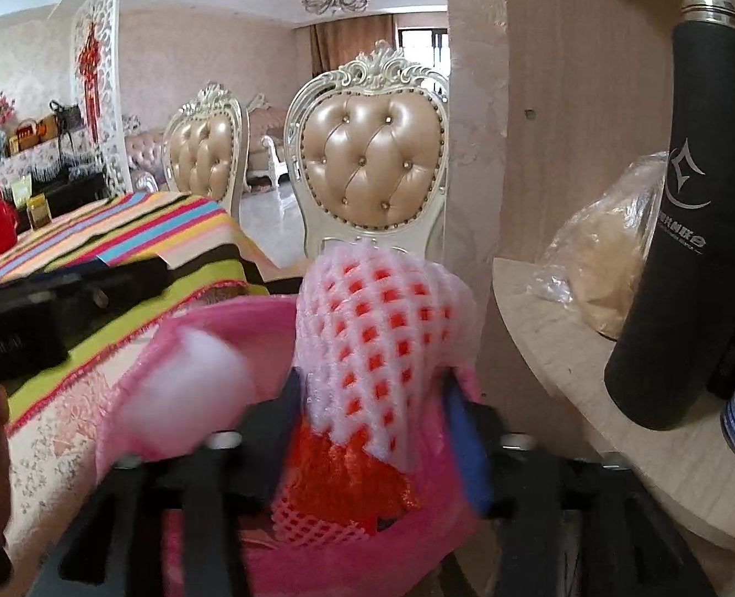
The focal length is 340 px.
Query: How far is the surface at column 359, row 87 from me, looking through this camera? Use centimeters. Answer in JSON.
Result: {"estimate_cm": 79.7}
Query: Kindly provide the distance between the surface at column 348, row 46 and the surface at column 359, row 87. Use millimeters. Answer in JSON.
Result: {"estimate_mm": 4720}
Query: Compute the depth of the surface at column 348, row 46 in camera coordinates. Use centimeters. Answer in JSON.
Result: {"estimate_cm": 417.7}
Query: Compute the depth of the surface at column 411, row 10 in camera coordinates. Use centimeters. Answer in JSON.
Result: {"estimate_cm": 345.2}
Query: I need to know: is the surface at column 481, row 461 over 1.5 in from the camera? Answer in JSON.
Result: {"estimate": true}
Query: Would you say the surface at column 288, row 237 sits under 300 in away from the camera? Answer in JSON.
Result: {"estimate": true}
